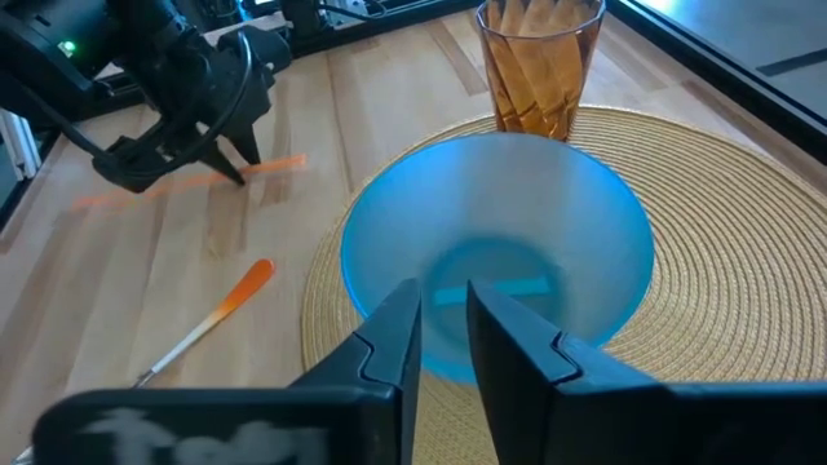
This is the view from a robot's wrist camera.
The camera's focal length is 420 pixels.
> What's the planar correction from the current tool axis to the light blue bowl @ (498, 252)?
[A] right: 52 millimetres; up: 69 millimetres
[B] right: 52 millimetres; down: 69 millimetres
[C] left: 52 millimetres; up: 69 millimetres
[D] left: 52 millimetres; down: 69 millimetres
[B] right: 52 millimetres; down: 69 millimetres
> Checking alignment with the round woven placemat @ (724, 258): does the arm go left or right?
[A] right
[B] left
[A] right
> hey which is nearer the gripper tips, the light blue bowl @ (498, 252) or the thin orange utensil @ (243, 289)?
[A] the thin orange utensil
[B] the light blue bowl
[B] the light blue bowl
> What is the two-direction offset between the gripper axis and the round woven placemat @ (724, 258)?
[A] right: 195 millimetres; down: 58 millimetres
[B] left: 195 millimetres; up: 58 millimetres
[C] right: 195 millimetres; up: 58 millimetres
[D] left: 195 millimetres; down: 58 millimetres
[A] right: 195 millimetres; down: 58 millimetres
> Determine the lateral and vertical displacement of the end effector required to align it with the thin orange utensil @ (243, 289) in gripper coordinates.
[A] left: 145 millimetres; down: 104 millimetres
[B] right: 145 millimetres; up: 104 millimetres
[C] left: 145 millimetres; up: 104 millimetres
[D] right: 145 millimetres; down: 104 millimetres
[A] left: 145 millimetres; down: 104 millimetres
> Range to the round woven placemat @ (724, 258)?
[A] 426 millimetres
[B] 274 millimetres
[B] 274 millimetres
